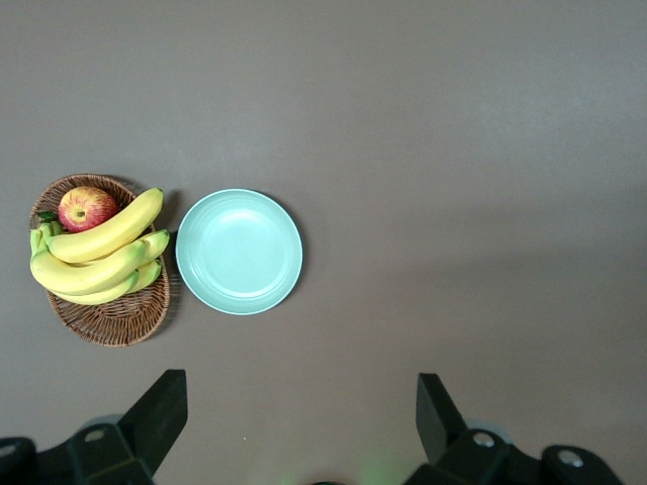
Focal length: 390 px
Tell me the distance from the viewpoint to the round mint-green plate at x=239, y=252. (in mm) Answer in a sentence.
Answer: The camera is separated from the round mint-green plate at x=239, y=252 by 625 millimeters.
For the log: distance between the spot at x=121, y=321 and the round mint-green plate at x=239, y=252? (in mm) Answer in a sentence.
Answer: A string stretched from the spot at x=121, y=321 to the round mint-green plate at x=239, y=252 would measure 232 millimeters.
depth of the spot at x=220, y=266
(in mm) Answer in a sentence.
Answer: As far as I can tell, the spot at x=220, y=266 is 630 millimeters from the camera.
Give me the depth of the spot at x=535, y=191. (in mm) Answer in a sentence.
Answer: The spot at x=535, y=191 has a depth from the camera of 591 millimeters.
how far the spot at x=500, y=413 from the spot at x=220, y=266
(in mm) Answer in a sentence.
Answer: Measured point to point, the spot at x=500, y=413 and the spot at x=220, y=266 are 529 millimeters apart.
